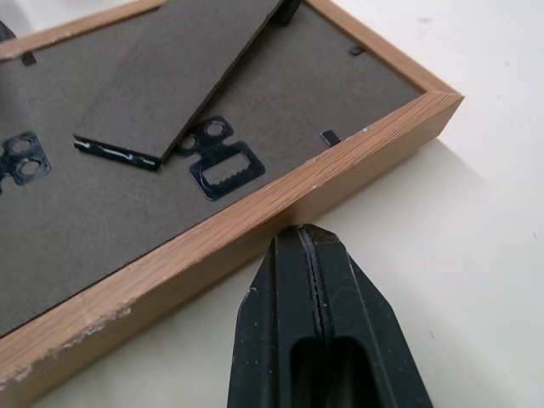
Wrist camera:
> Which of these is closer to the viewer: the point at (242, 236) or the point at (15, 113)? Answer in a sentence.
It's the point at (242, 236).
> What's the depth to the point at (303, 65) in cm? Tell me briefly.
Roughly 12.6 cm.
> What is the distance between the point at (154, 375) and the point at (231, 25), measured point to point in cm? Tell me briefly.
Looks like 12.8 cm.
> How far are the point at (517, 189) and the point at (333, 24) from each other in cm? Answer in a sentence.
My estimate is 9.7 cm.
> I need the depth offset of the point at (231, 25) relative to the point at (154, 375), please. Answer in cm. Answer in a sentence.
It's 4.2 cm farther away.
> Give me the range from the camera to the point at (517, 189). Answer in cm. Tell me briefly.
Roughly 12.3 cm from the viewpoint.
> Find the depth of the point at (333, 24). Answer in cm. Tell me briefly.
Depth: 14.0 cm.
